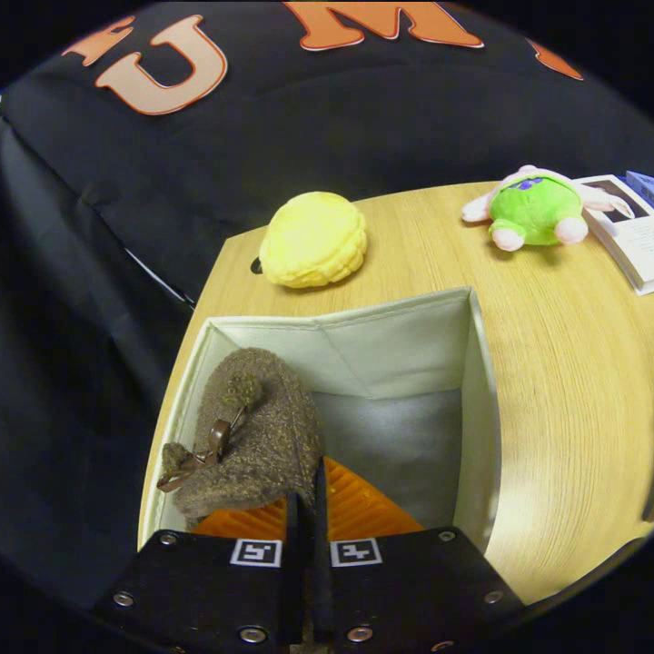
If you pull the green plush toy toward the centre of the photo, on which side of it are you, right or left?
Left.
If the robot visits the yellow plush first and then the green plush toy, which way does it travel between them, left or right?
Right.
If a grayscale depth render shows close things white and distant things black, which would be whiter, the yellow plush or the brown fuzzy shoe?
The brown fuzzy shoe.
Leaving out the nearer of the brown fuzzy shoe and the yellow plush to the camera, is the yellow plush the one left?
Yes.
